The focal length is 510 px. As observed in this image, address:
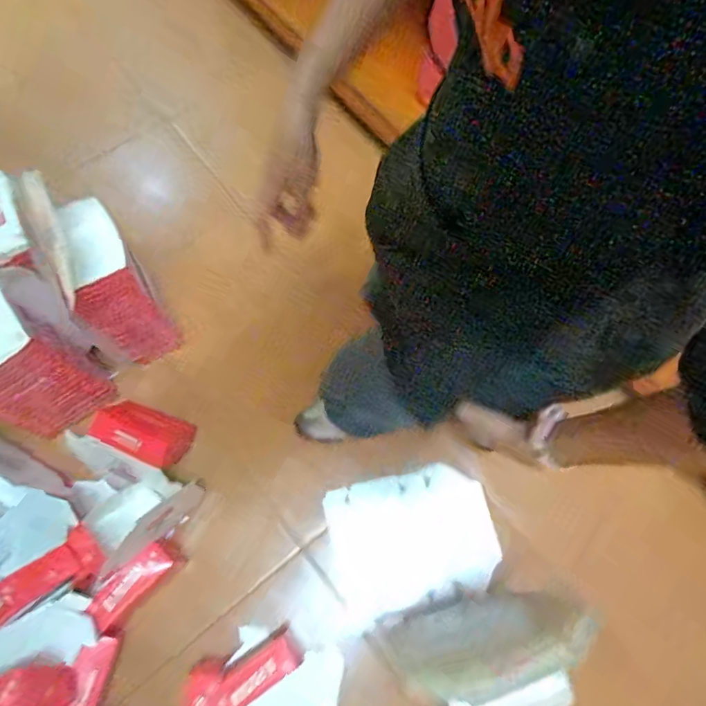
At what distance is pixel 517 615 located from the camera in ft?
3.338

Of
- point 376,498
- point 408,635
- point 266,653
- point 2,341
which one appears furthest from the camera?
point 376,498

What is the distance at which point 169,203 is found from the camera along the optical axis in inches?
42.08

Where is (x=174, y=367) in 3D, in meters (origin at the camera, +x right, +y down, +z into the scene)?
(-0.390, 0.031, 1.107)

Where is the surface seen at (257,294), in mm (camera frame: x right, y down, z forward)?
(-226, -139, 1206)

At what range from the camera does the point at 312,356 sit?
1233 millimetres

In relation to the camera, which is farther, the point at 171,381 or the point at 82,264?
the point at 171,381

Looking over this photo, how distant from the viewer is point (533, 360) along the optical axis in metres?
0.481

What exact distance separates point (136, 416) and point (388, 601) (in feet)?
2.237

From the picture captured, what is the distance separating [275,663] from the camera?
94.3 cm

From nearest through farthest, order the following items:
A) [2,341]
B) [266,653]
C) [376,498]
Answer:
[2,341] < [266,653] < [376,498]

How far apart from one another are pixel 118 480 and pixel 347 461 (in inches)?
19.68

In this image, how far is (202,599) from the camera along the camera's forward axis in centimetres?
107.7

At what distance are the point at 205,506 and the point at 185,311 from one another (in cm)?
43.8

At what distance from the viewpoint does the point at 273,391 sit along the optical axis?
1202mm

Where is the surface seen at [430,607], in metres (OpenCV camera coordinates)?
(0.165, 0.545, 1.087)

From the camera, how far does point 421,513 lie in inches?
45.64

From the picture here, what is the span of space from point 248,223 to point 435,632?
0.999 m

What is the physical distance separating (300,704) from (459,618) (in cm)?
36.4

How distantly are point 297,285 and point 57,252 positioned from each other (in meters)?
0.529

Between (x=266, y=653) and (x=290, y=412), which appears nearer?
(x=266, y=653)

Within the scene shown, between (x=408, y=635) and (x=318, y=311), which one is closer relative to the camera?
(x=408, y=635)

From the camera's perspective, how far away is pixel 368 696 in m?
1.004
